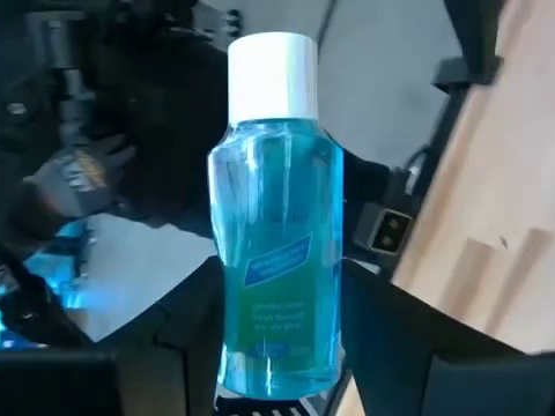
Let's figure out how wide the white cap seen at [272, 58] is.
21 mm
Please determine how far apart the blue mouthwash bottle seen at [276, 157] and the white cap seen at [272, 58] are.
22 mm
